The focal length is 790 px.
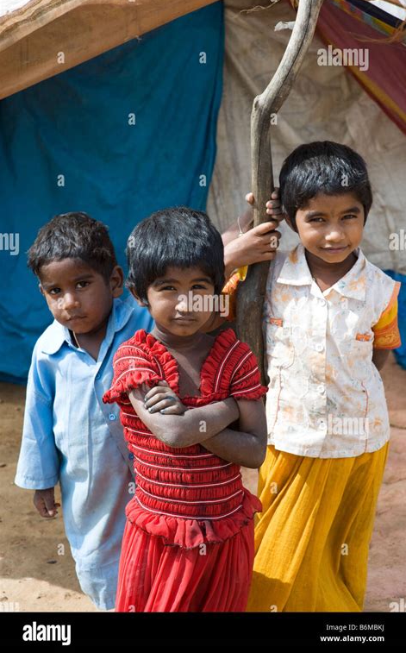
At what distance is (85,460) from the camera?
88.6 inches

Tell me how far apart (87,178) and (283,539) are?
8.58 feet

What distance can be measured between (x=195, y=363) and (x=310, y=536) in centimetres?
73

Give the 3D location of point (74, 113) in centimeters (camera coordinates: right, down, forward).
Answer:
(-69, -114, 420)

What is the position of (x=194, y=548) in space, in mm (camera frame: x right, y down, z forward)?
(-21, 528, 1877)

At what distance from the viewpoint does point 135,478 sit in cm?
207

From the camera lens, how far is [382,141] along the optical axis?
4522mm

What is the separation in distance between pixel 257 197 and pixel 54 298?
0.65m

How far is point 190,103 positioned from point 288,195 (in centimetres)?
225

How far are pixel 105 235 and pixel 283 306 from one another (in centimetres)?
55

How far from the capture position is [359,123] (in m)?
4.44

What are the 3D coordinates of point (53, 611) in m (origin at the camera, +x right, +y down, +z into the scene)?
(-0.54, 1.02, 2.82)

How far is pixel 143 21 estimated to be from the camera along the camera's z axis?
10.8 feet

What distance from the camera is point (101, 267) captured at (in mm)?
2168

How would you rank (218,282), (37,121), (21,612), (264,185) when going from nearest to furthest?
(218,282)
(264,185)
(21,612)
(37,121)

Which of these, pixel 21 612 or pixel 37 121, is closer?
pixel 21 612

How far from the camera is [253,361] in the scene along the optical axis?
1938 millimetres

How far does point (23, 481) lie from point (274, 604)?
81 centimetres

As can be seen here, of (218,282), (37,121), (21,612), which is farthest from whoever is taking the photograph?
(37,121)

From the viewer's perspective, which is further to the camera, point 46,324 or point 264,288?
point 46,324

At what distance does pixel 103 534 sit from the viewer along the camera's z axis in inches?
90.8

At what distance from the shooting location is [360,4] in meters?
3.61

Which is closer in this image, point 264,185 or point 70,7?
point 264,185
